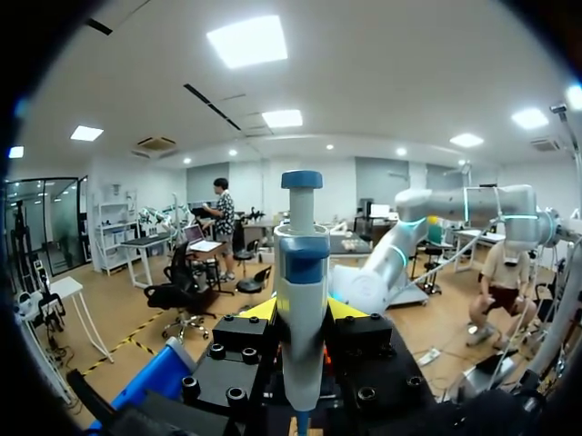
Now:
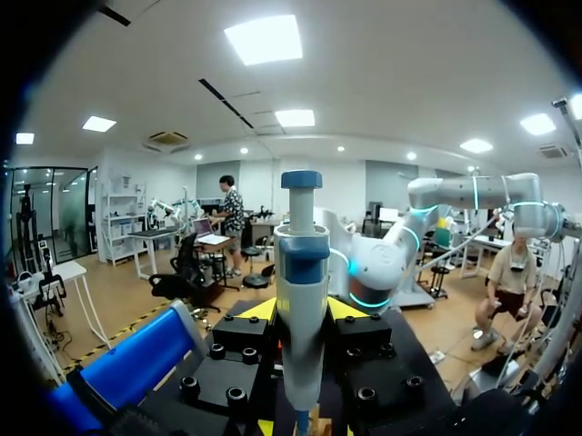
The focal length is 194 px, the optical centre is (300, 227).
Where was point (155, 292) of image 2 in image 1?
[151, 303]
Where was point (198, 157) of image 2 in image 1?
[187, 161]
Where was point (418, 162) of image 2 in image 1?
[408, 157]
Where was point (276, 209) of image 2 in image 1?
[267, 210]
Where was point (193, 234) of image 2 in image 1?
[184, 243]
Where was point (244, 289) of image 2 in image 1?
[238, 294]
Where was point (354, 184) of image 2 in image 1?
[344, 181]
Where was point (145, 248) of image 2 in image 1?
[138, 255]
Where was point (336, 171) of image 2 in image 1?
[326, 169]
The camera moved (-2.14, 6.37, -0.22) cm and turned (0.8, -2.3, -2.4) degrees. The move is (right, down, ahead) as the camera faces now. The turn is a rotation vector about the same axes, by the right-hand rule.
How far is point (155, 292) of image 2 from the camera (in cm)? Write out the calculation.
Same point in image 1: (151, 303)
Lens distortion: too large to triangulate
Depth ≈ 124.9 cm
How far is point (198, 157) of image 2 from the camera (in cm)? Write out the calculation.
Same point in image 1: (187, 161)
Lens distortion: too large to triangulate
Depth ≈ 458.2 cm
